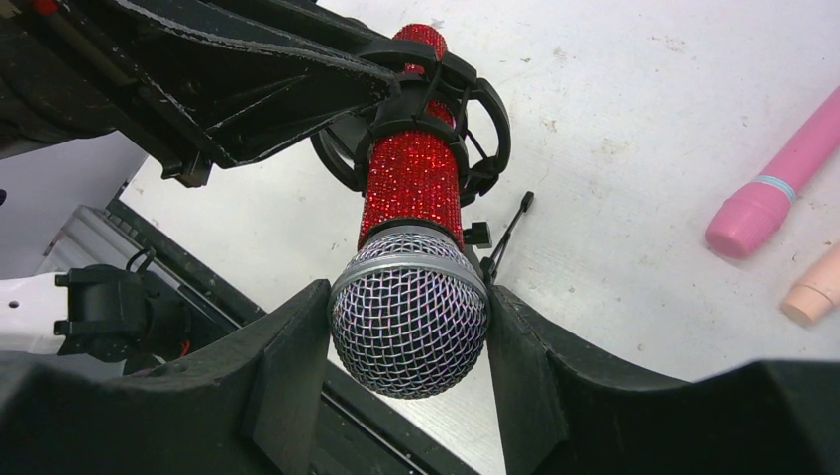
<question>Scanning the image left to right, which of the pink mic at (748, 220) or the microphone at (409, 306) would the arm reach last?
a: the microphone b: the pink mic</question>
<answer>b</answer>
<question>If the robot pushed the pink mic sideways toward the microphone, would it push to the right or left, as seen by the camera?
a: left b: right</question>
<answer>a</answer>
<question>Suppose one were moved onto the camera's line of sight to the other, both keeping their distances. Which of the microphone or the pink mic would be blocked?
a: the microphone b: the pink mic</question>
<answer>b</answer>
